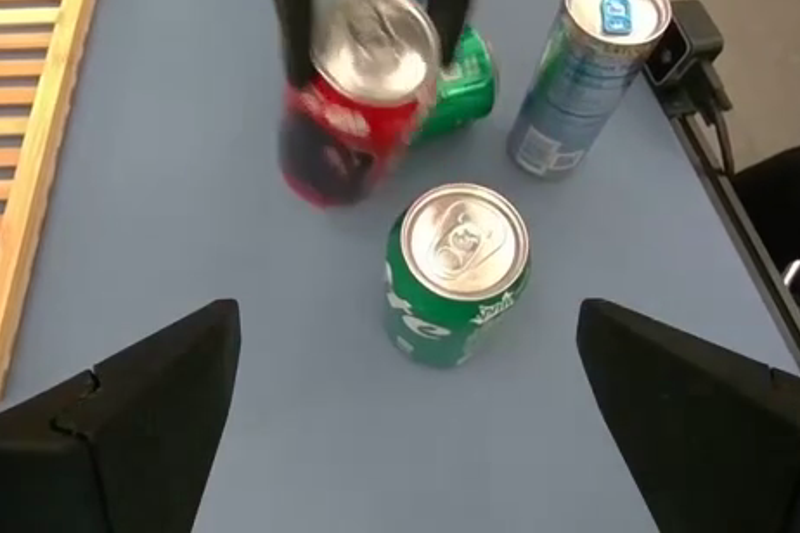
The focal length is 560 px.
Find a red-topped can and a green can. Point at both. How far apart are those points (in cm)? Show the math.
Red-topped can: pixel (359, 109), depth ≈ 22.1 cm
Green can: pixel (459, 239), depth ≈ 24.7 cm
Offset across the image ≈ 6.8 cm
Depth offset = 24.7 - 22.1 = 2.6 cm
Straight-line distance = sqrt(offset across the image^2 + depth offset^2) = sqrt(6.8^2 + 2.6^2) = 7.3 cm
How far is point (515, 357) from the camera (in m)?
0.345
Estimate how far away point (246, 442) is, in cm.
32.5
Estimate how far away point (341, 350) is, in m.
0.348
